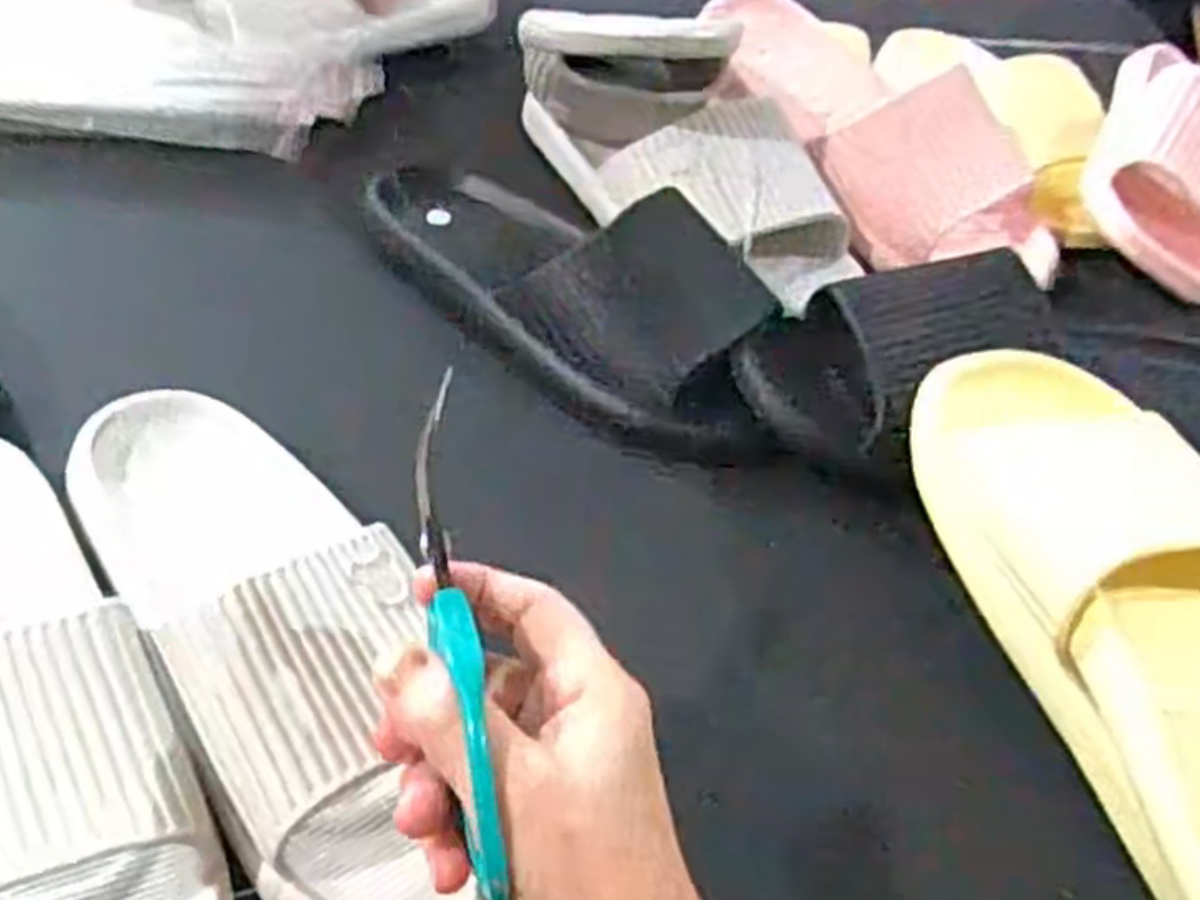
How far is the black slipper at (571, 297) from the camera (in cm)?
58.2
